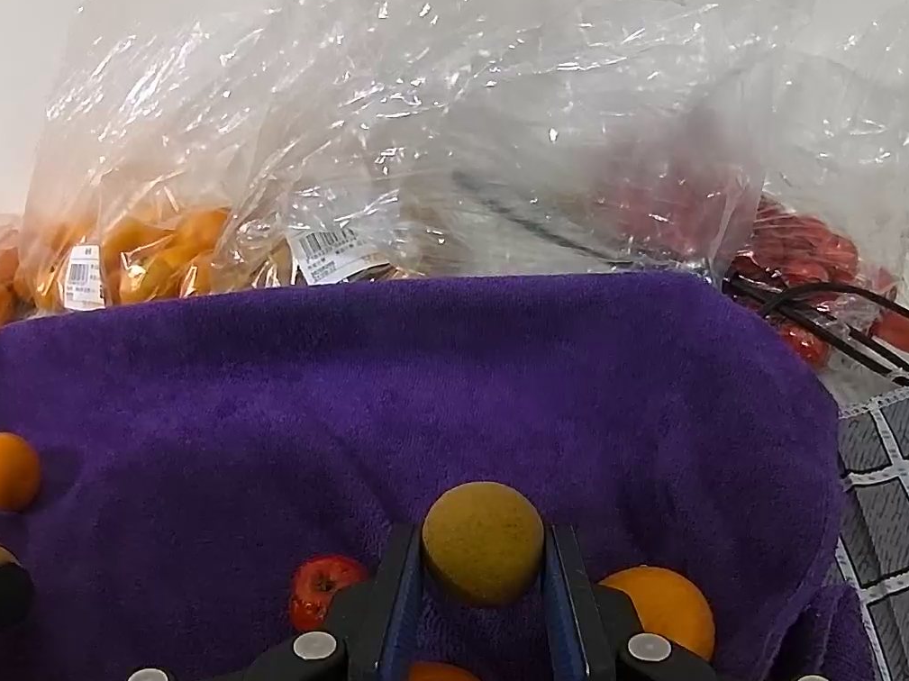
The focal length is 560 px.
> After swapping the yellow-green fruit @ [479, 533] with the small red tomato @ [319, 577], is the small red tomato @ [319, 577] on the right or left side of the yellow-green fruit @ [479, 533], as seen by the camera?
right
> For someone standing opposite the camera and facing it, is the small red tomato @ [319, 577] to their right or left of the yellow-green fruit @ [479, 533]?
right
